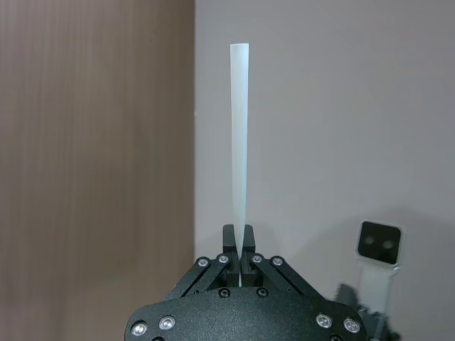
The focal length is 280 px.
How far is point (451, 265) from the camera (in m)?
0.493
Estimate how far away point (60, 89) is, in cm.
46.2
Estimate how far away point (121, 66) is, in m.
0.604
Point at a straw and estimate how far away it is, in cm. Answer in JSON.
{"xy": [240, 142], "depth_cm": 15.4}
